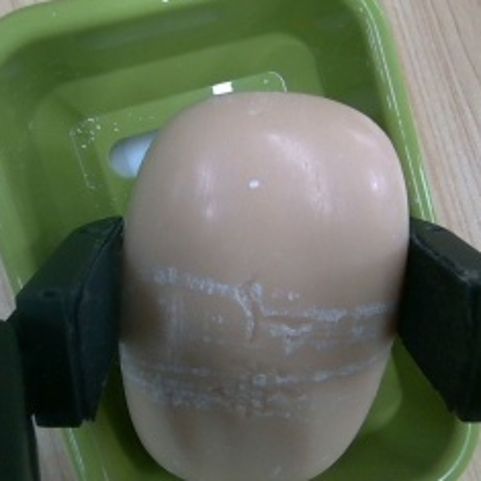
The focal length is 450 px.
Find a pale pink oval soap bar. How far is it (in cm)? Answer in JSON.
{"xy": [269, 217], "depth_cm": 7.4}
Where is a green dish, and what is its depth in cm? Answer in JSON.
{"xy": [84, 68], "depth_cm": 10.1}
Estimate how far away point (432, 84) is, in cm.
14.0
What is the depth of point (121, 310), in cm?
8.7
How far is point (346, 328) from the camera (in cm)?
8.1
